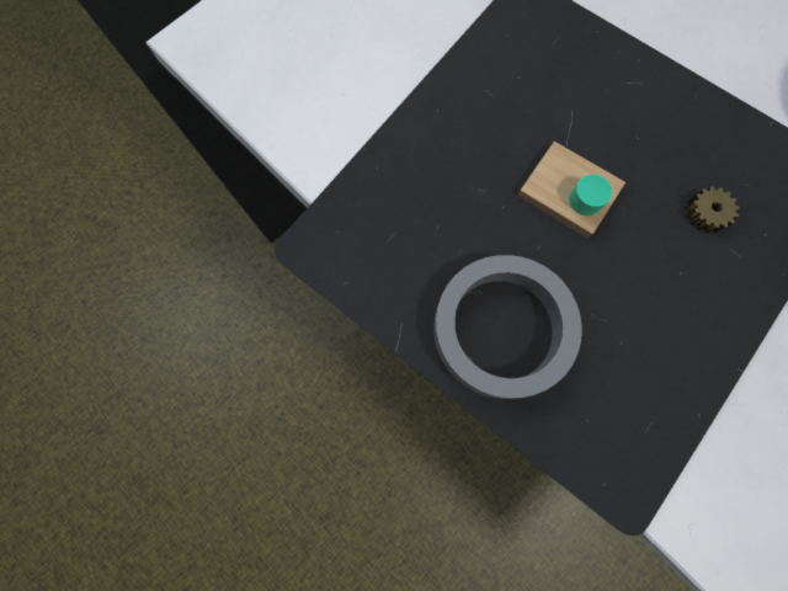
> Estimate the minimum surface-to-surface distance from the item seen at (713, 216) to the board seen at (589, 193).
approximately 53 millimeters
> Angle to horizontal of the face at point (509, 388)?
approximately 0°
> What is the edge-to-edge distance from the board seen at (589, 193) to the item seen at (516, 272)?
approximately 49 millimeters
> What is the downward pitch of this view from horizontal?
approximately 76°
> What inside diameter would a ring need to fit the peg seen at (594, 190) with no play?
approximately 26 millimeters
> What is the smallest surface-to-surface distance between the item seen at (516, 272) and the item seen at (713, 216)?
approximately 124 millimeters
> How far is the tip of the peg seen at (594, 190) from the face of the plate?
approximately 17 millimeters
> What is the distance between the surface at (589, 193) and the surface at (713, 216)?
approximately 101 millimeters
